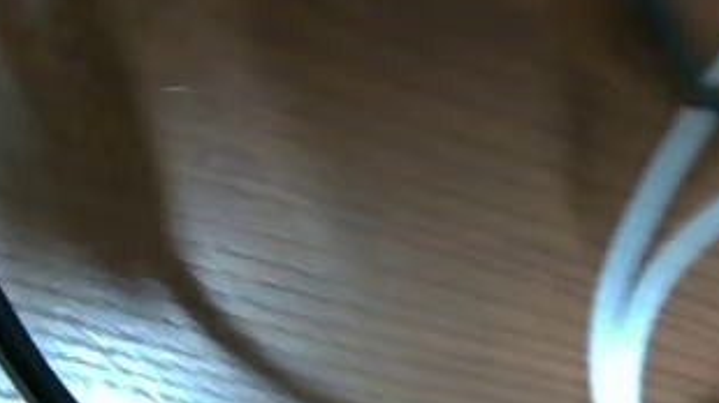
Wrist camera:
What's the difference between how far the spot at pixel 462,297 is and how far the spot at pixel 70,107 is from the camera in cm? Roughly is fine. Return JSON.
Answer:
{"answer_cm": 2}
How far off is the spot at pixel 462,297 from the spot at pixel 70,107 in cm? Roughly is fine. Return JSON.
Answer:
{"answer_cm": 7}
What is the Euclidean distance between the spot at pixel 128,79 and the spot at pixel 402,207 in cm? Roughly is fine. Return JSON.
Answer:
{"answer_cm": 5}
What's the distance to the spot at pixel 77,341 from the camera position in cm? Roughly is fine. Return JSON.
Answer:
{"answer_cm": 12}
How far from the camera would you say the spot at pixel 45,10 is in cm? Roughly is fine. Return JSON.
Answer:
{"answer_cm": 11}
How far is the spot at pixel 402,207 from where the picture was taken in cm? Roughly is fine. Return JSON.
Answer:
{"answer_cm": 13}
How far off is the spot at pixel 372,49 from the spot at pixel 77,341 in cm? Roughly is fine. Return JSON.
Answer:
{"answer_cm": 7}
